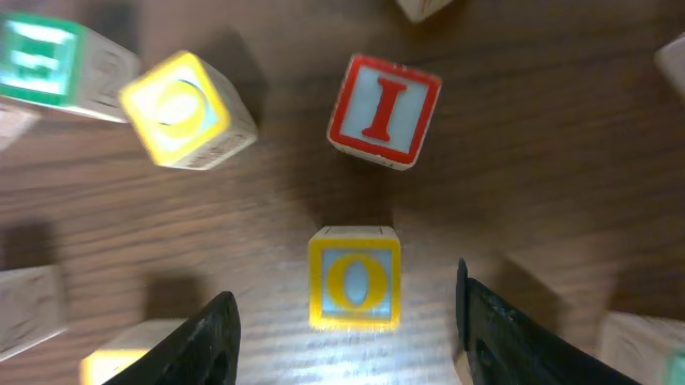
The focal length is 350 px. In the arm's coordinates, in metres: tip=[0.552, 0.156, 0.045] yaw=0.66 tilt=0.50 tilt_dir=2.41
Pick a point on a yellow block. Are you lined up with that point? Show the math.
Yellow block: pixel (355, 260)
Going straight down, the gripper lands at: (343, 303)
Offset right in the picture: about 0.004 m
Offset up in the picture: about 0.013 m
Picture right, in the arm's axes = (cos(yaw), sin(yaw)) = (cos(0.66), sin(0.66)) = (0.790, 0.613)
Picture up, in the arm's axes = (-sin(yaw), cos(yaw)) = (-0.613, 0.790)
Move = offset right * picture right + offset up * picture up = 0.004 * (0.790, 0.613) + 0.013 * (-0.613, 0.790) = (-0.005, 0.013) m
Target = tip + move = (0.552, 0.156) + (-0.005, 0.013) = (0.547, 0.169) m
Distance to move = sqrt((-0.005)^2 + 0.013^2) = 0.014 m
Lined up (within 0.02 m)? 0.014 < 0.02, so yes
